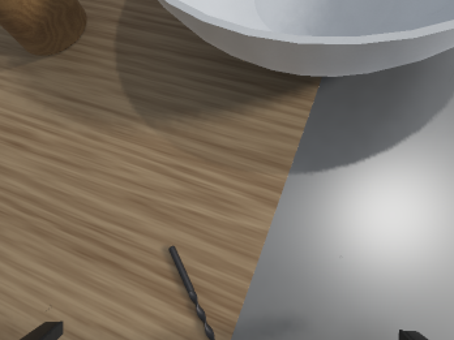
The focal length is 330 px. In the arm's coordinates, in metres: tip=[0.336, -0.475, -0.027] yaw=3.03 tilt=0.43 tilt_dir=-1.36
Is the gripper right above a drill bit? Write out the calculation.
Drill bit: pixel (193, 298)
Going straight down, the gripper lands at: (240, 326)
Offset right in the image ≈ -0.019 m
Offset up in the image ≈ 0.010 m
Image right, in the arm's axes = (cos(yaw), sin(yaw)) = (cos(3.03), sin(3.03)) = (-0.994, 0.111)
Image up, in the arm's axes = (-sin(yaw), cos(yaw)) = (-0.111, -0.994)
Move = offset right × image right + offset up × image up = -0.019 × (-0.994, 0.111) + 0.010 × (-0.111, -0.994) = (0.018, -0.012) m
New position = tip + move = (0.336, -0.475) + (0.018, -0.012) = (0.354, -0.487) m
Length of the move = √(0.018² + (-0.012)²) = 0.022 m
Lined up (within 0.02 m)? 0.022 ≥ 0.02, so no
